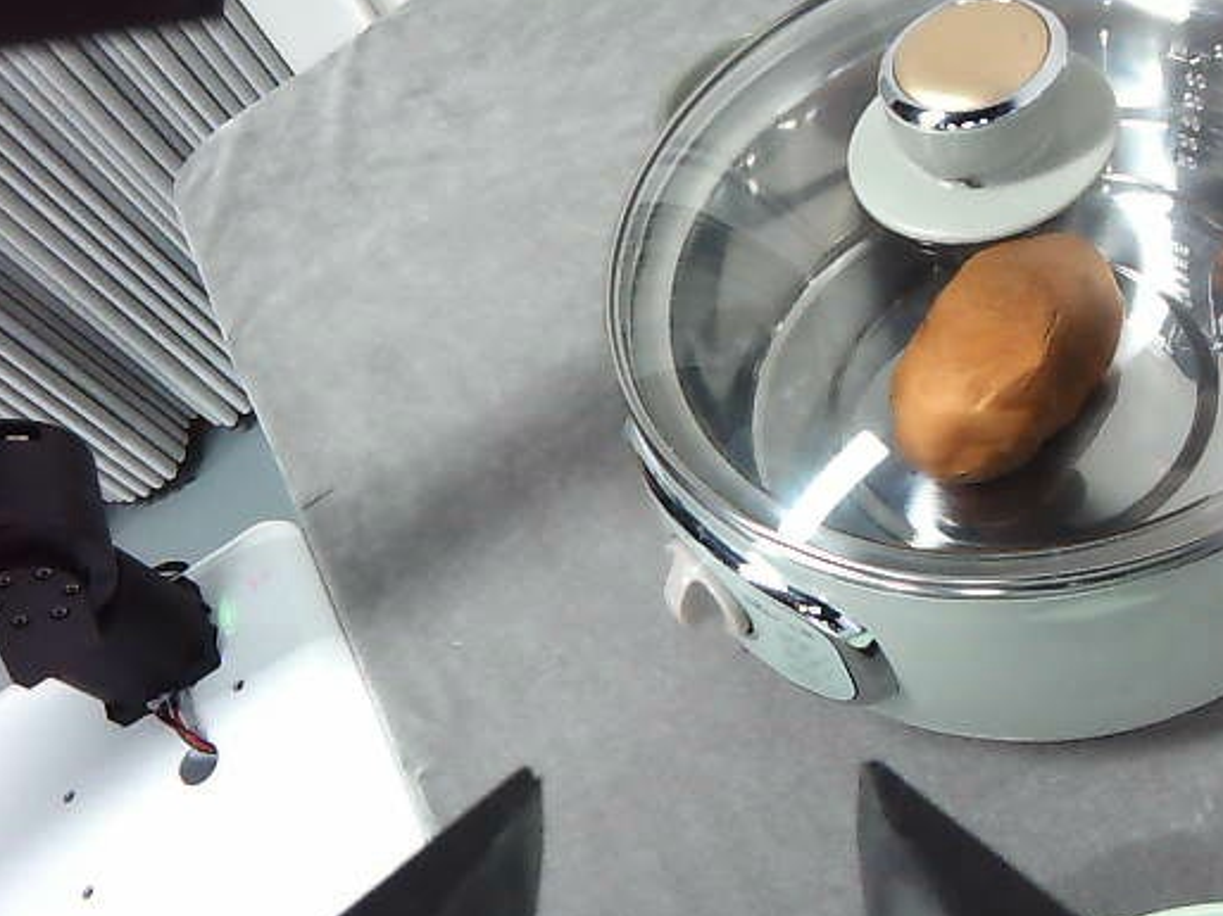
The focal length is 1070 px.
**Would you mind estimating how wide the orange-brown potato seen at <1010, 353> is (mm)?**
Roughly 61 mm

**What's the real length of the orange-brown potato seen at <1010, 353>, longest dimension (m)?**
Roughly 0.091 m

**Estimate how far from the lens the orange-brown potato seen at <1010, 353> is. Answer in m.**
Roughly 0.334 m

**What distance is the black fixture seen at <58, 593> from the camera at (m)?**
Roughly 0.415 m

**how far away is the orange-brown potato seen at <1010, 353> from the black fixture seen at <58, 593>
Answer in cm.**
Roughly 36.0 cm

